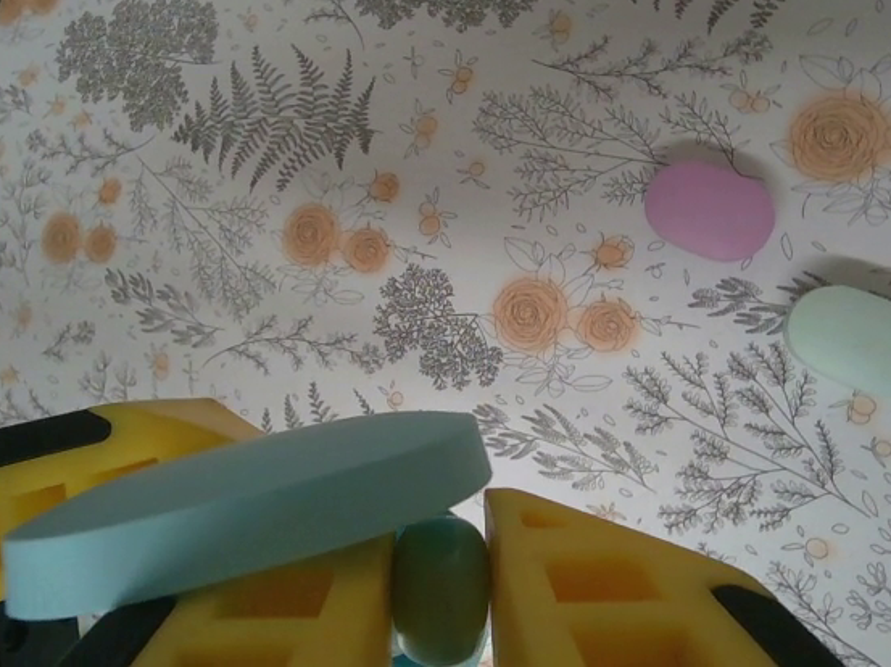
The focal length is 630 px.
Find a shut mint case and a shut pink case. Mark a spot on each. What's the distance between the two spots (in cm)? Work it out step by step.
Shut mint case: at (867, 342), depth ≈ 26.9 cm
Shut pink case: at (711, 208), depth ≈ 29.6 cm
Difference across the image ≈ 8.3 cm
Depth difference = 29.6 - 26.9 = 2.7 cm
Straight-line distance = sqrt(difference across the image^2 + depth difference^2) = sqrt(8.3^2 + 2.7^2) = 8.7 cm
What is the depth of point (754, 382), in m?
0.304
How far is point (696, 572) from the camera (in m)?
0.065
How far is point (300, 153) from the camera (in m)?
0.407
